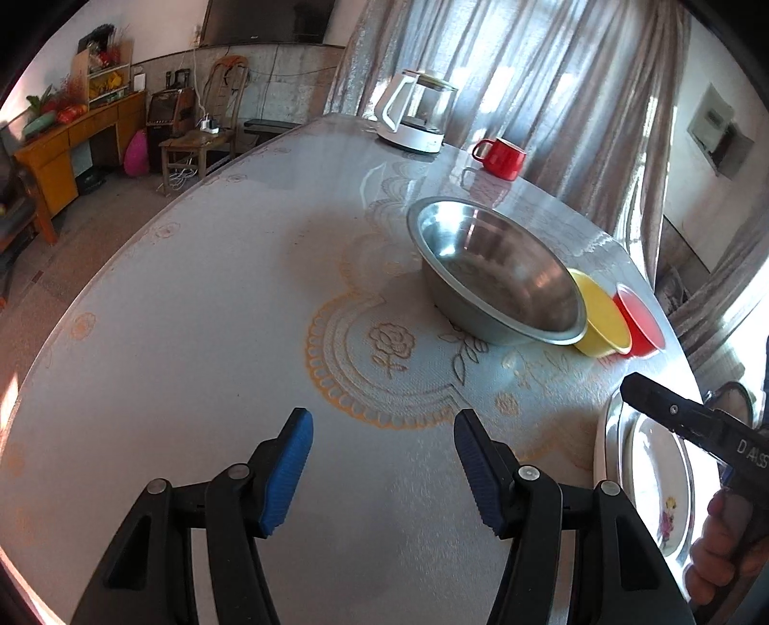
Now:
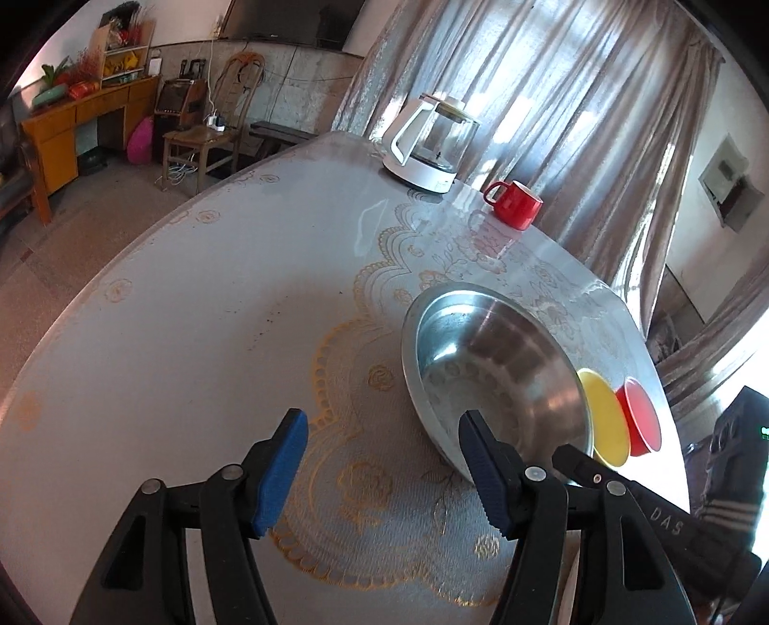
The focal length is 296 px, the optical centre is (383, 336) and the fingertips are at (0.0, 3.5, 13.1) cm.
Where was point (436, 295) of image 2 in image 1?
[427, 204]
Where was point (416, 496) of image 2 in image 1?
[436, 352]
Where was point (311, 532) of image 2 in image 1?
[347, 374]
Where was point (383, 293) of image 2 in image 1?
[390, 218]
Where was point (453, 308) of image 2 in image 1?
[446, 215]
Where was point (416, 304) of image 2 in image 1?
[415, 205]
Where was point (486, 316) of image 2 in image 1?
[475, 223]
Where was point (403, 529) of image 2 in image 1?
[428, 378]
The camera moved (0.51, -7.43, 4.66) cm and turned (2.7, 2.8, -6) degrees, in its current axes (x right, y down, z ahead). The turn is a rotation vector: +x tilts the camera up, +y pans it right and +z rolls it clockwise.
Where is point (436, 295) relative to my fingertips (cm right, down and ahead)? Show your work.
Same point in image 1: (427, 204)
Lens distortion: too large to triangulate
Estimated depth ≈ 19.7 cm
Right of the camera = (x - centre x) · depth / focal length = (436 - 383) · 19.7 / 296 = 3.5 cm
Down from the camera = (y - centre y) · depth / focal length = (295 - 336) · 19.7 / 296 = -2.7 cm
From the fingertips = (right, down, depth) - fingertips = (3.5, -2.7, 19.7) - (0.0, 3.5, 13.1) = (3.5, -6.2, 6.6) cm
Between the fingers? no
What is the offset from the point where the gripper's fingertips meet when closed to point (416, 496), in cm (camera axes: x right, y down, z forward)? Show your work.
Same point in image 1: (436, 352)
Lens distortion: too large to triangulate
Estimated depth ≈ 16.2 cm
Right of the camera ≈ 2.1 cm
Down from the camera ≈ 9.9 cm
From the fingertips = (right, down, depth) - fingertips = (2.1, 9.9, 16.2) - (0.0, 3.5, 13.1) = (2.1, 6.4, 3.1) cm
Between the fingers? no
